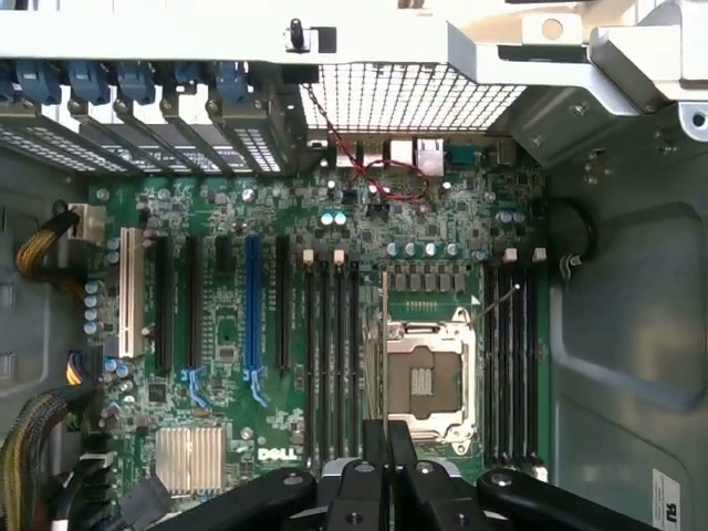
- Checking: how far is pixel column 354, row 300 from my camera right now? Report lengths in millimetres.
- 303 mm.
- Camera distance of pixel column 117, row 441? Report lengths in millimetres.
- 299 mm.
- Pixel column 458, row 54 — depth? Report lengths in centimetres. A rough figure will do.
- 16 cm.
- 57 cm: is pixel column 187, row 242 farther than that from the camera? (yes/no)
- No.
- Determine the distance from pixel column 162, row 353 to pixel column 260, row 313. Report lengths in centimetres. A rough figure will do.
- 7 cm.
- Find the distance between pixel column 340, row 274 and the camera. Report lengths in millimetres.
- 305 mm.
